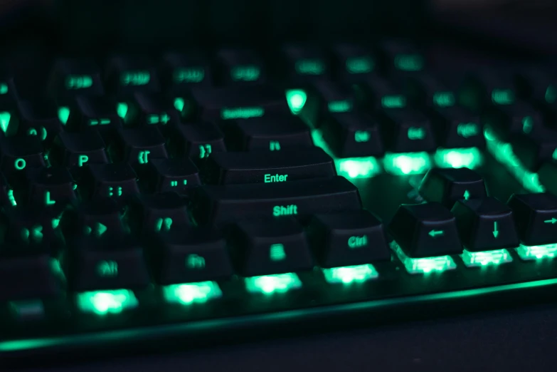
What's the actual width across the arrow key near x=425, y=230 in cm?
1.9 cm

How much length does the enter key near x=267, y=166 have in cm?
3.8 cm

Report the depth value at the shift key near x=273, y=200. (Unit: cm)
28.2 cm

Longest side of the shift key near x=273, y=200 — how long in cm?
4.5 cm

